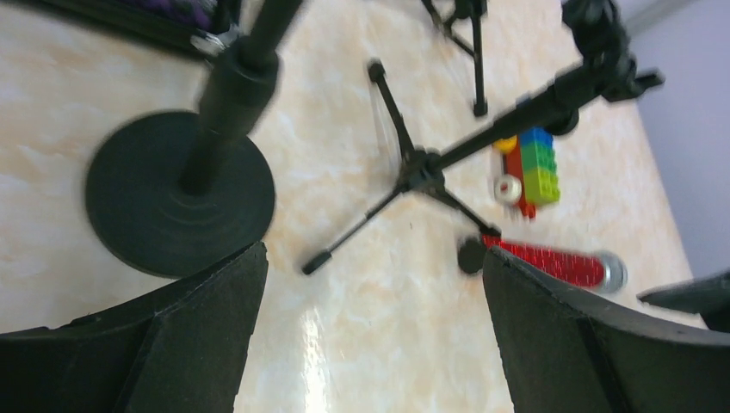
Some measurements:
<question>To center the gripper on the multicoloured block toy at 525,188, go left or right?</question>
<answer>Right.</answer>
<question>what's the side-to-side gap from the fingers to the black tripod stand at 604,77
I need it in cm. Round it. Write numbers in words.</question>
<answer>Twelve centimetres right.</answer>
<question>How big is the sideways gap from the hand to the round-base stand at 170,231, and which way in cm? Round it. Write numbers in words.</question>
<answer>Twelve centimetres left.</answer>
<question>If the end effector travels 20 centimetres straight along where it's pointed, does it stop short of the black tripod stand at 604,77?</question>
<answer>No.</answer>
